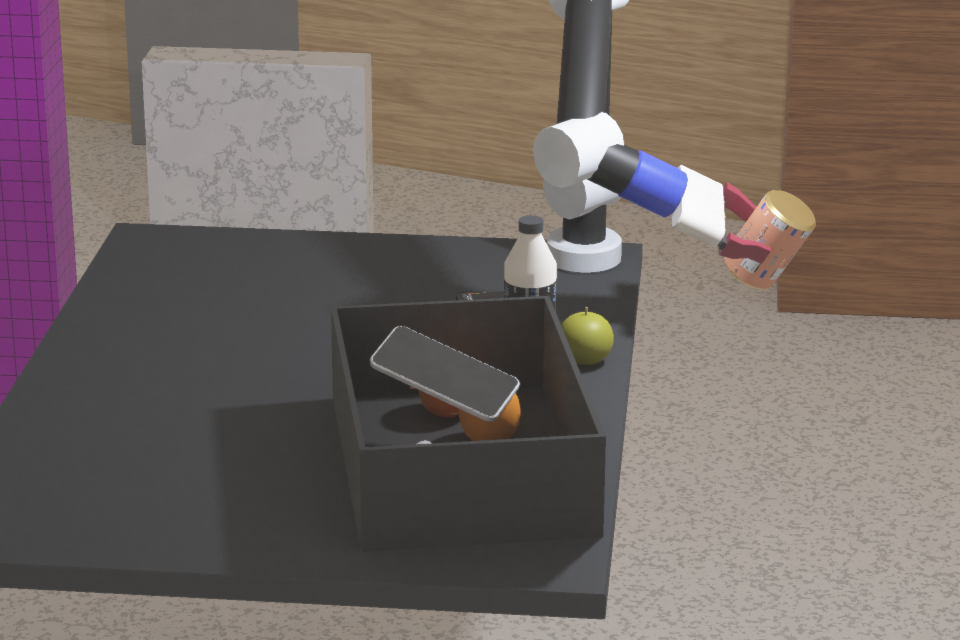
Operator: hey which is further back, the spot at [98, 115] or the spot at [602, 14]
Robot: spot at [98, 115]
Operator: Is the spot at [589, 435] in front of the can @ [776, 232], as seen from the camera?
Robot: yes
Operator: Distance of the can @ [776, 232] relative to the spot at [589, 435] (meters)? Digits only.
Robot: 0.59
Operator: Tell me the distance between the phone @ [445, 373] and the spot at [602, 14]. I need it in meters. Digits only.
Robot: 0.60
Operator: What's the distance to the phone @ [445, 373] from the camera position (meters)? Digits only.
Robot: 2.84
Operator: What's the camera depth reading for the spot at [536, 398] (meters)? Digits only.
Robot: 2.99
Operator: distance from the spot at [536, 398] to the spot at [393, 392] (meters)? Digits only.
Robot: 0.17
